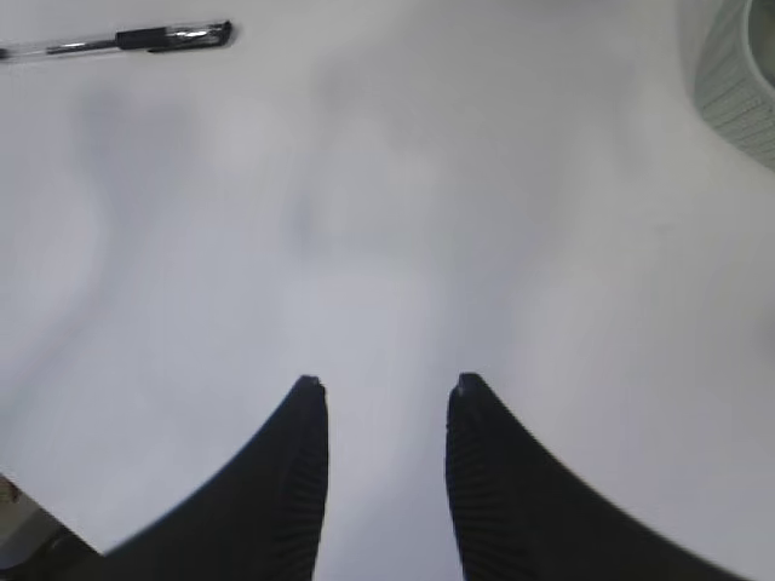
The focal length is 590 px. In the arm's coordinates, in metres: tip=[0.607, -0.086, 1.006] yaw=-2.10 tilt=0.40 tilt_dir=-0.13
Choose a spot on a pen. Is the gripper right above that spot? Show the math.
Pen: pixel (165, 39)
Going straight down, the gripper lands at: (437, 289)
Offset right in the image ≈ -0.158 m
Offset up in the image ≈ 0.143 m
Image right, in the arm's axes = (cos(yaw), sin(yaw)) = (cos(-2.10), sin(-2.10)) = (-0.505, -0.863)
Image up, in the arm's axes = (-sin(yaw), cos(yaw)) = (0.863, -0.505)
Move = offset right * image right + offset up * image up = -0.158 * (-0.505, -0.863) + 0.143 * (0.863, -0.505) = (0.203, 0.064) m
New position = tip + move = (0.607, -0.086) + (0.203, 0.064) = (0.810, -0.022) m
Distance to move = sqrt(0.203^2 + 0.064^2) = 0.213 m
Lined up (within 0.02 m)? 0.213 >= 0.02, so no
